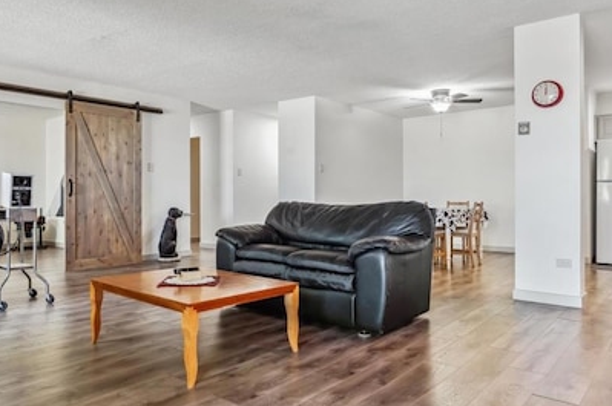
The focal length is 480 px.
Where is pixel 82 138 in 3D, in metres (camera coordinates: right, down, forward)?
(-2.86, -0.82, 5.96)

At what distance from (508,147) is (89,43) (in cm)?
639

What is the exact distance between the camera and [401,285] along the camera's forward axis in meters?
3.22

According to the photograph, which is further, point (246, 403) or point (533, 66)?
point (533, 66)

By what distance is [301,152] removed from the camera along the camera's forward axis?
287 inches

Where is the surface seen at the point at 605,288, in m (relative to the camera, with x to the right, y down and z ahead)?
(2.92, 0.84, 4.79)

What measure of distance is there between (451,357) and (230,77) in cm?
449

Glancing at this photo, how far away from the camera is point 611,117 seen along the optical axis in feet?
22.2

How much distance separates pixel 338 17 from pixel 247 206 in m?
4.95

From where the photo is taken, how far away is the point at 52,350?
110 inches

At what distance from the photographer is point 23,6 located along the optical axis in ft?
12.0

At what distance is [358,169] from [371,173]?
423 mm

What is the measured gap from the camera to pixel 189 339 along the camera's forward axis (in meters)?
2.25

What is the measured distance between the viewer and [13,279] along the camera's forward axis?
5.16 meters

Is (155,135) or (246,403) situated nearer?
(246,403)

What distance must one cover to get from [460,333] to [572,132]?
77.8 inches

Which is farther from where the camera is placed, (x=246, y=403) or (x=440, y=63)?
(x=440, y=63)

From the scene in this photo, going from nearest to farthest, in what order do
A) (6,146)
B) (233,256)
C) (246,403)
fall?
1. (246,403)
2. (233,256)
3. (6,146)

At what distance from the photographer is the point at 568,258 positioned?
403 centimetres

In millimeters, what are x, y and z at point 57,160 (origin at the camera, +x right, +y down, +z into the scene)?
(-4639, -798, 8703)

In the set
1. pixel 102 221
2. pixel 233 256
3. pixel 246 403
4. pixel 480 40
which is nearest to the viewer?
pixel 246 403

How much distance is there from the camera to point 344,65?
5528mm

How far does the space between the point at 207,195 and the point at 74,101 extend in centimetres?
339
